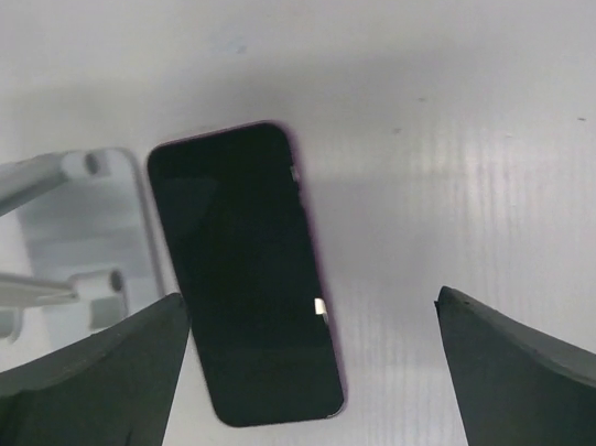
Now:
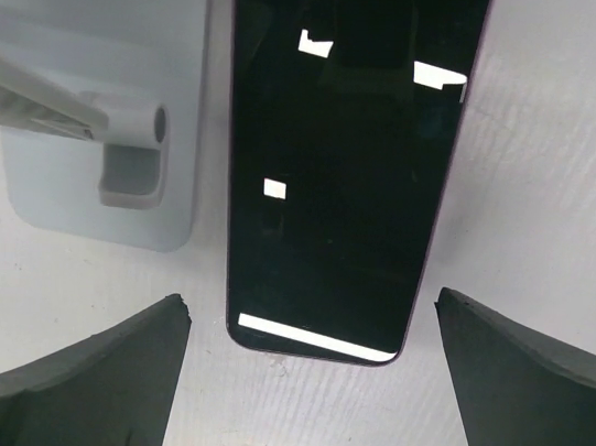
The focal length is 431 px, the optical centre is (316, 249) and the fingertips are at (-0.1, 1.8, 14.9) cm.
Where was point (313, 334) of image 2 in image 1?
[279, 402]
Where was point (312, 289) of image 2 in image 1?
[264, 365]
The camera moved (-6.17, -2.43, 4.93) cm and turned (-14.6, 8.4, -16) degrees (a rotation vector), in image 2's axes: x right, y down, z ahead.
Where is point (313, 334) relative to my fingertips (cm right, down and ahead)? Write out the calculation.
In image 1: (279, 402)
Lens distortion: small
Corrected for the turn = (279, 402) rotated by (14.6, -8.4, 16) degrees = (193, 266)
Disparity in x = 193 − 313 = -120 px
Pixels from centre = 193 − 316 = -123 px
Depth = (focal length × move right − pixels from centre × move ahead) ÷ disparity = (431 × (-6.17) − (-123) × 4.93) ÷ (-120) = (-2659.27 − (-606.39)) ÷ (-120) = -2052.88 ÷ (-120) = 17.1 cm
Right of the camera = (x − centre x) × depth ÷ focal length = (313 − 316) × 17.1 ÷ 431 = -0.1 cm
Down from the camera = (y − centre y) × depth ÷ focal length = (334 − 249) × 17.1 ÷ 431 = 3.4 cm
Offset = (right, down, depth) − fingertips = (-0.1, 3.4, 17.1) − (-0.1, 1.8, 14.9) = (0.0, 1.6, 2.2) cm
Between the fingers? no
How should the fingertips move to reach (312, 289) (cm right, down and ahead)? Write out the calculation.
In image 1: (264, 365)
Lens distortion: small
Corrected for the turn = (264, 365) rotated by (14.6, -8.4, 16) degrees = (186, 228)
Disparity in x = 186 − 312 = -126 px
Pixels from centre = 186 − 316 = -130 px
Depth = (focal length × move right − pixels from centre × move ahead) ÷ disparity = (431 × (-6.17) − (-130) × 4.93) ÷ (-126) = (-2659.27 − (-640.9)) ÷ (-126) = -2018.37 ÷ (-126) = 16.0 cm
Right of the camera = (x − centre x) × depth ÷ focal length = (312 − 316) × 16.0 ÷ 431 = -0.1 cm
Down from the camera = (y − centre y) × depth ÷ focal length = (289 − 249) × 16.0 ÷ 431 = 1.5 cm
Offset = (right, down, depth) − fingertips = (-0.1, 1.5, 16.0) − (-0.1, 1.8, 14.9) = (0.0, -0.3, 1.1) cm
Between the fingers? maybe
